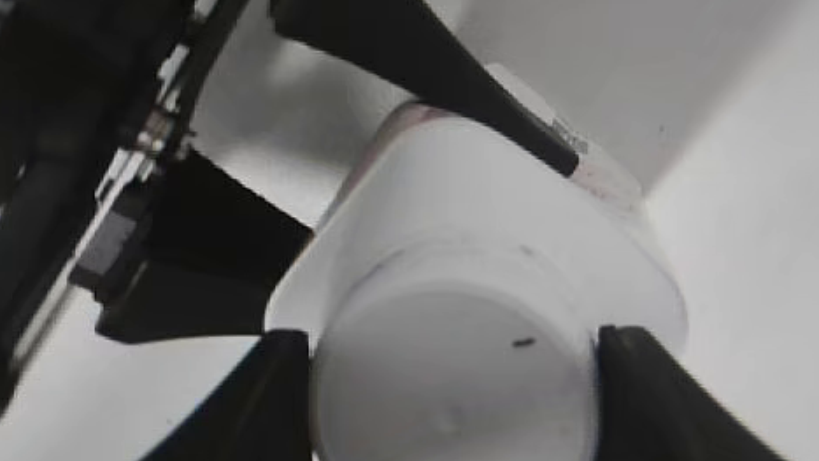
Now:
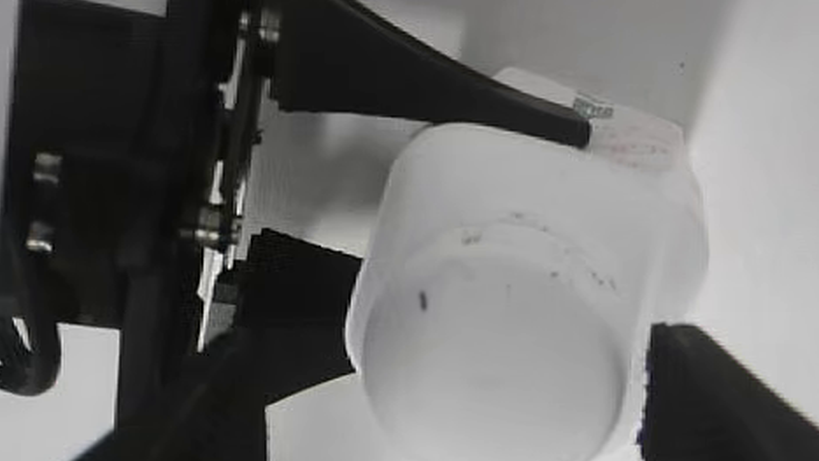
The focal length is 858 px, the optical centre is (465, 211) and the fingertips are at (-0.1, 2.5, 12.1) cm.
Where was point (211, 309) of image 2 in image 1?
[106, 217]
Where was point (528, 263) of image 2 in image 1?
[519, 299]
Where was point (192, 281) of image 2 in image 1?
[93, 179]
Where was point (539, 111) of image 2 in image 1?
[538, 129]
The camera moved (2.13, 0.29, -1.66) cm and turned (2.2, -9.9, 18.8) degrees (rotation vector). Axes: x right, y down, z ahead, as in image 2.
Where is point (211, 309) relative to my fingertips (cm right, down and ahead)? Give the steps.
In image 1: (106, 217)
Lens distortion: small
Corrected for the turn = (106, 217) rotated by (-2.2, 9.9, -18.8) degrees = (292, 335)
Parallax in x = 292 - 211 = 81 px
Pixels from centre = 292 - 465 = -173 px
Depth = (focal length * move right - pixels from centre * move ahead) / parallax = (858 * 2.13 - (-173) * (-1.66)) / 81 = (1827.54 - 287.18) / 81 = 1540.36 / 81 = 19.0 cm
Right of the camera = (x - centre x) * depth / focal length = (211 - 465) * 19.0 / 858 = -5.6 cm
Down from the camera = (y - centre y) * depth / focal length = (309 - 211) * 19.0 / 858 = 2.2 cm
From the fingertips = (right, down, depth) - fingertips = (-5.6, 2.2, 19.0) - (-0.1, 2.5, 12.1) = (-5.5, -0.3, 6.9) cm
Between the fingers? no
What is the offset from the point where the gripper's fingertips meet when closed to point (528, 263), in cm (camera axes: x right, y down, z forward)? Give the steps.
In image 1: (519, 299)
Lens distortion: small
Corrected for the turn = (519, 299) rotated by (-2.2, 9.9, -18.8) degrees = (701, 287)
Parallax in x = 701 - 528 = 173 px
Pixels from centre = 701 - 465 = 236 px
Depth = (focal length * move right - pixels from centre * move ahead) / parallax = (858 * 2.13 - 236 * (-1.66)) / 173 = (1827.54 - (-391.76)) / 173 = 2219.3 / 173 = 12.8 cm
Right of the camera = (x - centre x) * depth / focal length = (528 - 465) * 12.8 / 858 = 0.9 cm
Down from the camera = (y - centre y) * depth / focal length = (263 - 211) * 12.8 / 858 = 0.8 cm
From the fingertips = (right, down, depth) - fingertips = (0.9, 0.8, 12.8) - (-0.1, 2.5, 12.1) = (1.0, -1.7, 0.7) cm
Between the fingers? maybe
